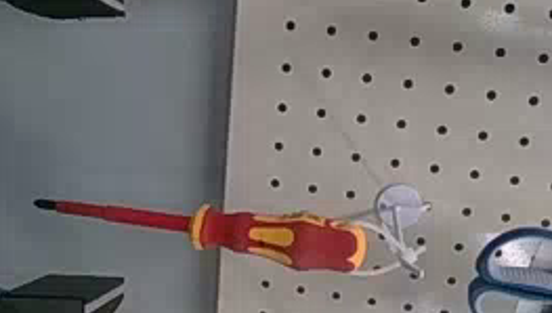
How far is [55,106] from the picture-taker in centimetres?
41.0

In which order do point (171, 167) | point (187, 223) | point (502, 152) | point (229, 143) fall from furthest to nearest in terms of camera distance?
point (171, 167)
point (229, 143)
point (502, 152)
point (187, 223)

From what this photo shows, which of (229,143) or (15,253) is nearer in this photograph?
(229,143)

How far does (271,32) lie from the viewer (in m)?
0.324

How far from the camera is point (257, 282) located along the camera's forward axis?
377mm

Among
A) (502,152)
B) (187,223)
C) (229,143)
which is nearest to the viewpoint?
(187,223)

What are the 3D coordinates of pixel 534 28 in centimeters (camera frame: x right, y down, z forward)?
(17.2, -8.6, 28.4)

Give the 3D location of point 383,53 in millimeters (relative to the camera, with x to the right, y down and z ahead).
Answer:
(75, -72, 310)

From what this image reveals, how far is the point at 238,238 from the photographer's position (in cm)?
26.1

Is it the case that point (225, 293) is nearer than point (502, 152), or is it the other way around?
point (502, 152)

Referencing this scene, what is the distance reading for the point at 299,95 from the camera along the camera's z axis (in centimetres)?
33.0

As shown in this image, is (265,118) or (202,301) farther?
(202,301)

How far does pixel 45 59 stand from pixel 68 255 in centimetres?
17.9

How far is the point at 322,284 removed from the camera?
0.365 m

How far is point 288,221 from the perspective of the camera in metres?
0.258

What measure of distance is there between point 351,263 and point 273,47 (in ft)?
0.535

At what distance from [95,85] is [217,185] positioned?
0.429 ft

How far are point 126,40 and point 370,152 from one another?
214 millimetres

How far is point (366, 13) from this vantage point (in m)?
0.306

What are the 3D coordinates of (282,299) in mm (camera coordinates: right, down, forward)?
(6, 117, 376)

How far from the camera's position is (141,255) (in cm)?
42.9

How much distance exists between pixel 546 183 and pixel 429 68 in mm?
120

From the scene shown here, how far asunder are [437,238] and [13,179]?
375 mm
